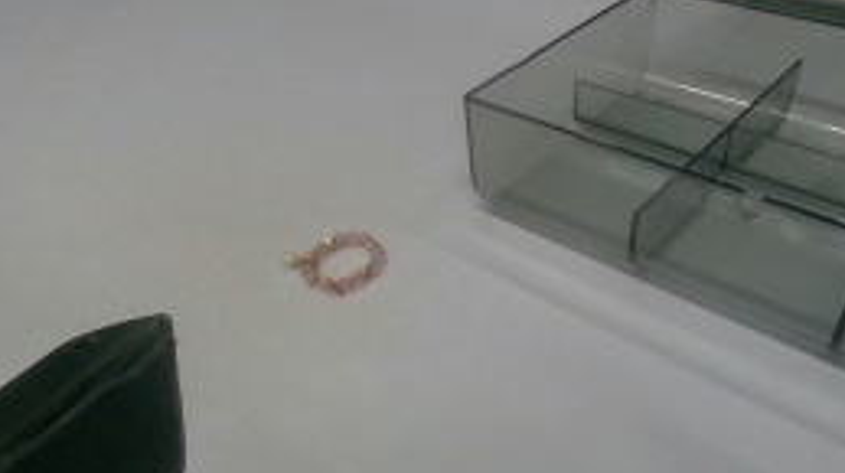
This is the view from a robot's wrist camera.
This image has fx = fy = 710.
Query: To grasp the small beaded trinket at (x=350, y=239), what opening width is needed in mm?
Result: about 27 millimeters
